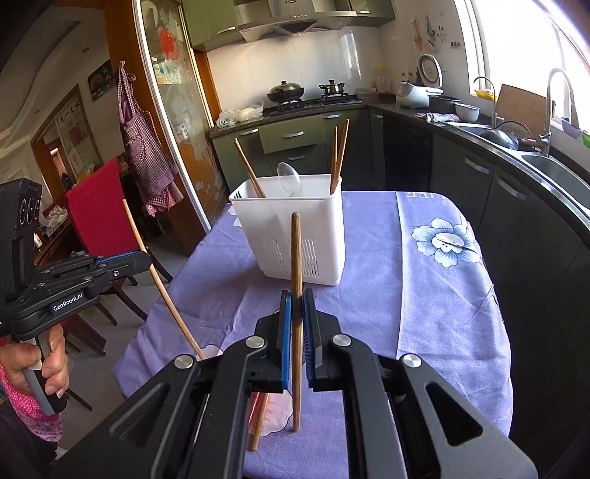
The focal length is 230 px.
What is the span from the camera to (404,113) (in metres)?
1.012

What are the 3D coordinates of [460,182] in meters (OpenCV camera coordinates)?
(0.680, -0.247, 0.712)

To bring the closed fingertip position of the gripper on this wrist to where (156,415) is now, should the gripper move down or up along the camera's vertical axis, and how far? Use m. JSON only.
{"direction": "down", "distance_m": 0.017}

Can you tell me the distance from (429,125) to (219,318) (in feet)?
3.600

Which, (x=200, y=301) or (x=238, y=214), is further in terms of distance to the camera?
(x=200, y=301)

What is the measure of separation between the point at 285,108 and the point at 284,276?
177.0 centimetres

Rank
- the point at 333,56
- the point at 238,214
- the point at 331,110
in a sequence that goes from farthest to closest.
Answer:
the point at 333,56
the point at 331,110
the point at 238,214

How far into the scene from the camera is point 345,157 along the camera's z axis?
177.0 cm

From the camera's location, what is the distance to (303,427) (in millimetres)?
193

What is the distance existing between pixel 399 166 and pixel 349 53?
1.425 meters

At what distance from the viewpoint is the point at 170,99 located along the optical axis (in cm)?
107.3

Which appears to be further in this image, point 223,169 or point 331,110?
point 223,169

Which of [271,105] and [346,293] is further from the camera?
[271,105]

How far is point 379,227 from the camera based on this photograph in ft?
1.418

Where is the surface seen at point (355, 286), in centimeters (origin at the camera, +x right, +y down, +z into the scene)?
(9.6, 6.6, 33.8)

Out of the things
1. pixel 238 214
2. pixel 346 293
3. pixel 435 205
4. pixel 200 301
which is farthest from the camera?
pixel 435 205

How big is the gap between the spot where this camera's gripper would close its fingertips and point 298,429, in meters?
0.179

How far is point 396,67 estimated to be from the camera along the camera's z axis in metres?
1.481

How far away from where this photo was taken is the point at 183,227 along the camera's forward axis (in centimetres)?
150.0

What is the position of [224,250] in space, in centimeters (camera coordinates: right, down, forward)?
(-14.8, 1.6, 47.7)

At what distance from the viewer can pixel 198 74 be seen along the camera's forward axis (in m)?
1.435

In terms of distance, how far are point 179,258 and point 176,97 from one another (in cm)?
127.0

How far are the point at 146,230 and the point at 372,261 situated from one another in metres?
2.579

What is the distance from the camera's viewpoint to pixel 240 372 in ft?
0.214

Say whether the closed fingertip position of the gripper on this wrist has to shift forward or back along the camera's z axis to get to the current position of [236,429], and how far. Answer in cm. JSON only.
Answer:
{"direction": "back", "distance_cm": 8.5}

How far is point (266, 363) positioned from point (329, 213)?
0.668 feet

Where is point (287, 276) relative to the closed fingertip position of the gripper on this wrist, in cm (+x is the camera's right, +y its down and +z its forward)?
(-1.0, 1.7, 23.8)
